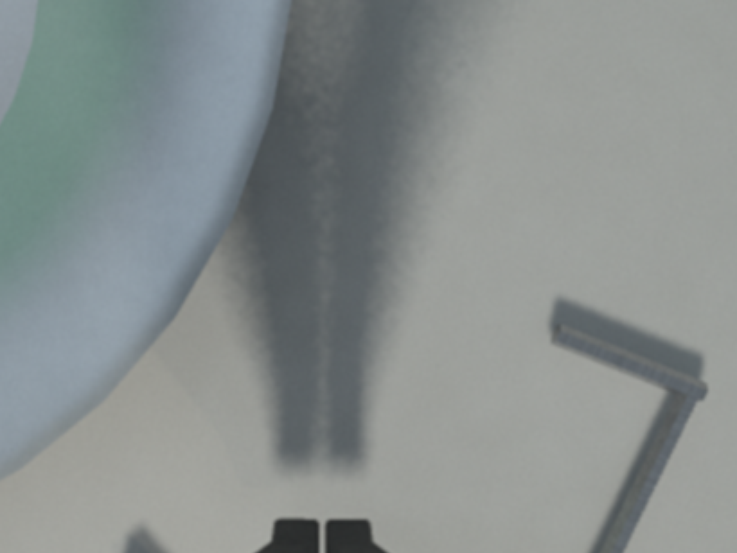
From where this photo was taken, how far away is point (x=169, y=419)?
~13.3cm.

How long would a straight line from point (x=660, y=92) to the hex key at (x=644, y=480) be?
~6.0cm.

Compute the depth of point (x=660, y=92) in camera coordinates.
~12.8cm.

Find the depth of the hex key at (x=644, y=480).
~13.5cm.

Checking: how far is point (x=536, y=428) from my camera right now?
~13.6cm.

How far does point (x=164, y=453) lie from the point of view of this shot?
~13.4cm.

